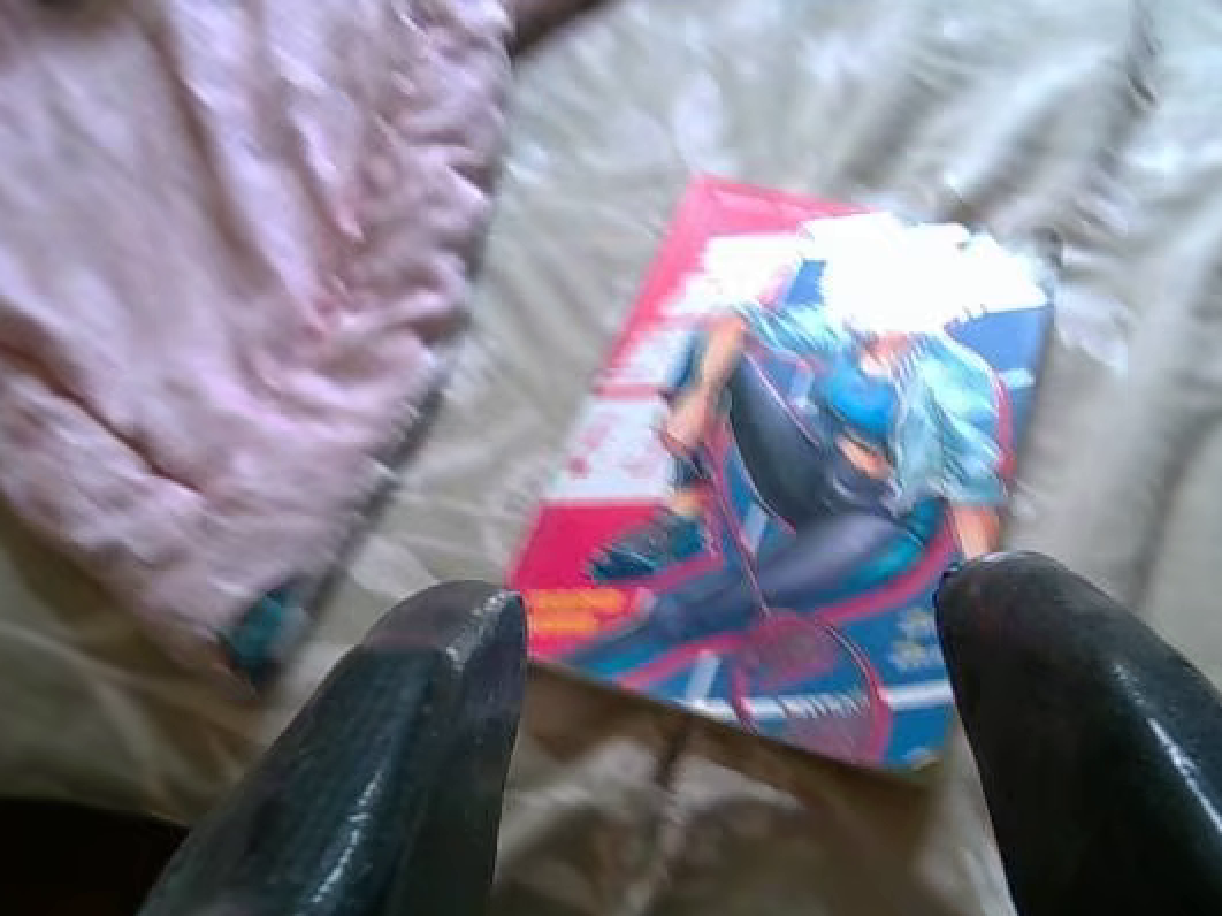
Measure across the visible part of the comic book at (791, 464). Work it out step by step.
True span ≈ 14.8 cm
Edge pixels: (584, 412), (996, 517)
Span in the image = √((996 − 584)² + (517 − 412)²) = 425 px
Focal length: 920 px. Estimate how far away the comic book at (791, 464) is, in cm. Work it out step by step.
Depth = focal length × true span / span in the image = 920 × 14.8 / 425 = 32.0 cm
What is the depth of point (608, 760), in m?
0.291
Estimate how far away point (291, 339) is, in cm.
33.9
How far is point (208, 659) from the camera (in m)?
0.304
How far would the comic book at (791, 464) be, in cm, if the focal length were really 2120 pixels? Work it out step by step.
Depth = focal length × true span / span in the image = 2120 × 14.8 / 425 = 73.8 cm
